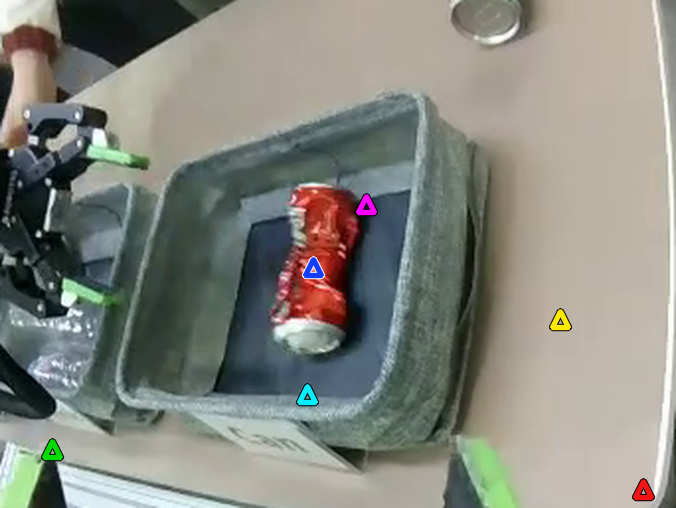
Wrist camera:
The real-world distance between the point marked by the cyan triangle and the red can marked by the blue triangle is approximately 0.10 metres.
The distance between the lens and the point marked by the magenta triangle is 0.57 metres.
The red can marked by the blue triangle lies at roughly 0.52 metres from the camera.
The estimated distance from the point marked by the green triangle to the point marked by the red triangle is 0.66 metres.
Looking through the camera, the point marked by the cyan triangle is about 0.53 metres away.
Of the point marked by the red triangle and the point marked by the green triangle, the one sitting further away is the point marked by the green triangle.
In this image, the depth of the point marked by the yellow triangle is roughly 0.43 metres.
